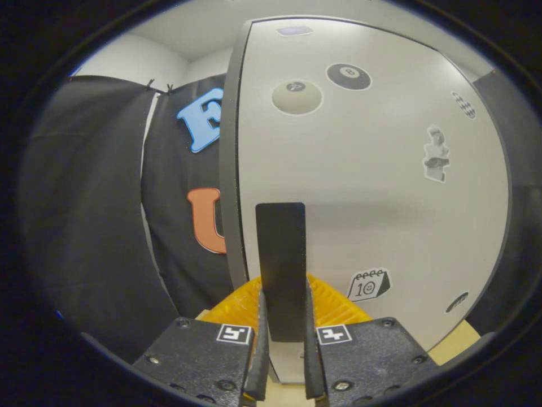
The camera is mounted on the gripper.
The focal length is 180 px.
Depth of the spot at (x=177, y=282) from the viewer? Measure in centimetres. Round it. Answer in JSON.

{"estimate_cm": 81}

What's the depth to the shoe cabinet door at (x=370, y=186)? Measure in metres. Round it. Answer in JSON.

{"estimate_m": 0.14}

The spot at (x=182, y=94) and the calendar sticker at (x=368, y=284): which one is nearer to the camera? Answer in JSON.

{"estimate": "calendar sticker at (x=368, y=284)"}

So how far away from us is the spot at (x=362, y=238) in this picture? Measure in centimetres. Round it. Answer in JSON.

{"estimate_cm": 14}

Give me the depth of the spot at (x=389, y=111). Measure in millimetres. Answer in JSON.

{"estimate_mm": 128}

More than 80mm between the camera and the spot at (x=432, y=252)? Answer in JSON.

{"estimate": true}

